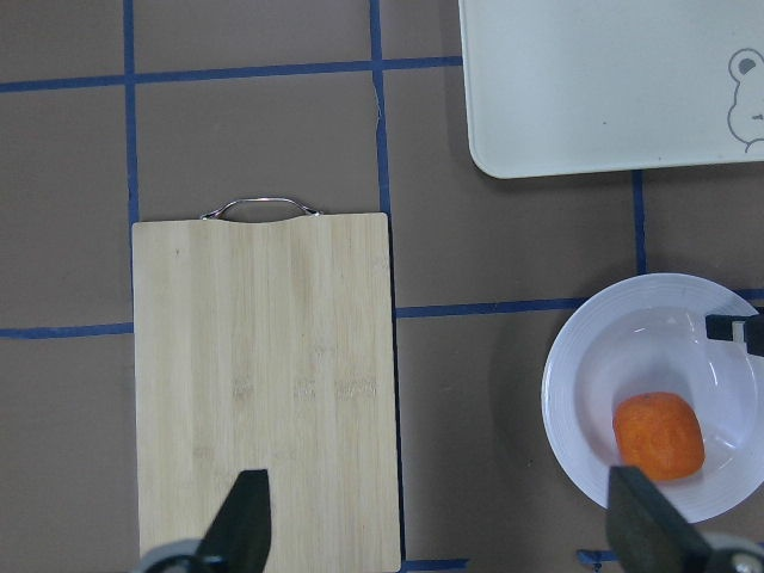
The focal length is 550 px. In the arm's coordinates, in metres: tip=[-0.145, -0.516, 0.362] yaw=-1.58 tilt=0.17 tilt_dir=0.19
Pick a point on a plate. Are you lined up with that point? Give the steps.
Plate: pixel (566, 395)
Going straight down, the gripper lands at: (416, 370)
Error right in the image ≈ 0.136 m
Error up in the image ≈ -0.023 m
Image right, in the arm's axes = (cos(yaw), sin(yaw)) = (cos(-1.58), sin(-1.58)) = (-0.009, -1.000)
Image up, in the arm's axes = (-sin(yaw), cos(yaw)) = (1.000, -0.009)
Move = error right × image right + error up × image up = 0.136 × (-0.009, -1.000) + (-0.023) × (1.000, -0.009) = (-0.024, -0.136) m
Goal = tip + move = (-0.145, -0.516) + (-0.024, -0.136) = (-0.169, -0.652) m
Length of the move = √((-0.024)² + (-0.136)²) = 0.138 m
Lined up (within 0.02 m)? 0.138 ≥ 0.02, so no
